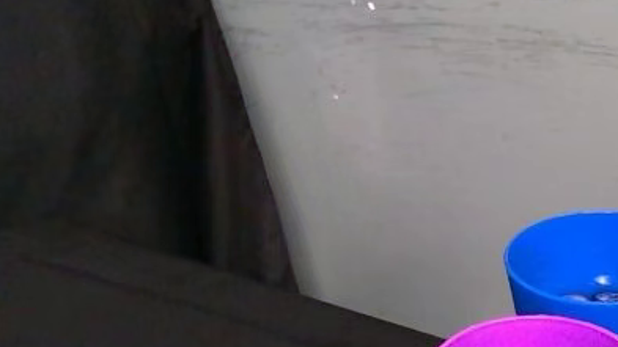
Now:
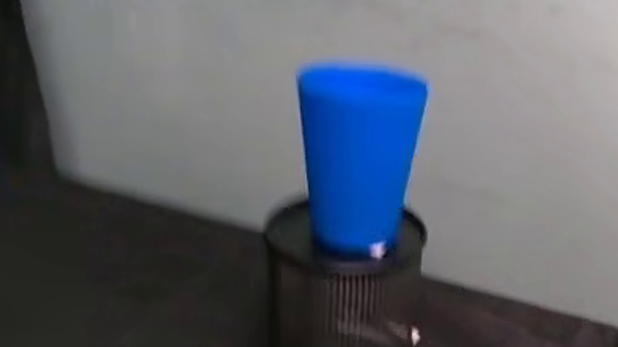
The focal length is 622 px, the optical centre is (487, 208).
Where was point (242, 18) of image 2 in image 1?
[442, 82]
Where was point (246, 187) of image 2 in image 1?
[465, 252]
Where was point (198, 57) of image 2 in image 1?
[405, 127]
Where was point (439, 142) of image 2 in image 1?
out of view
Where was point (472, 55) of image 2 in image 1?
out of view
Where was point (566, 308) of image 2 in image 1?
out of view
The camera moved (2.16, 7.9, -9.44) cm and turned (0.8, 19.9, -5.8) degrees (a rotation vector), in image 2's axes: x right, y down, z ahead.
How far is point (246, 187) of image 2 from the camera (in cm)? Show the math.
Match in image 1: (465, 252)
Lens distortion: small
With the camera's turn undone = (465, 252) rotated by (-0.8, -19.9, 5.8) degrees = (231, 250)
Shift in y = 250 - 187 = 63 px
Pixels from centre = 250 - 208 = 42 px
Depth = (focal length × move down - pixels from centre × move ahead) / shift = (622 × 7.9 - 42 × (-9.44)) / 63 = (4913.8 - (-396.48)) / 63 = 5310.28 / 63 = 84.3 cm
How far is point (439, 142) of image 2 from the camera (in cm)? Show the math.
Match in image 1: out of view, so can't triangulate
Estimated depth ≈ 72.4 cm
